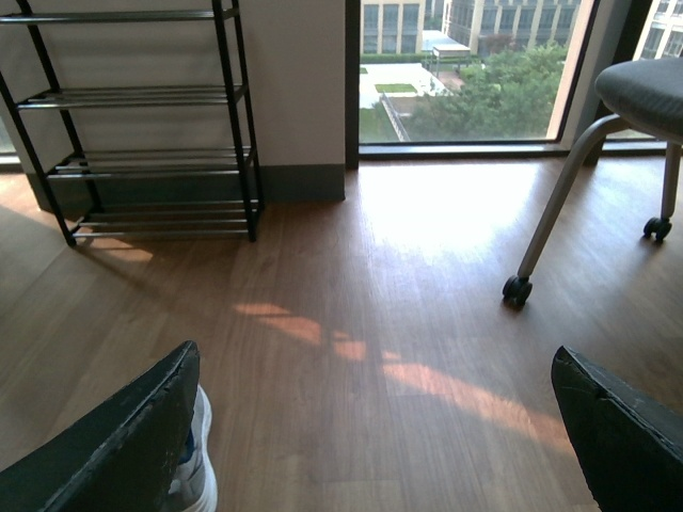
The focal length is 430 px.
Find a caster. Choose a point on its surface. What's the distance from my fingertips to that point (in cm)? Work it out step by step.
Where the fingertips would meet: at (375, 356), depth ≈ 10.0 cm
Caster: at (518, 287), depth ≈ 89.4 cm
Forward = object depth - fingertip depth = 89.4 - 10.0 = 79.4 cm
Right of the fingertips ≈ 36.4 cm
Down from the fingertips ≈ 3.3 cm
Straight-line distance = sqrt(forward^2 + right^2 + down^2) = sqrt(79.4^2 + 36.4^2 + 3.3^2) = 87.4 cm
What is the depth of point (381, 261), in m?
1.041
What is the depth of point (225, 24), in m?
1.044
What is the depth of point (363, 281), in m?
0.970
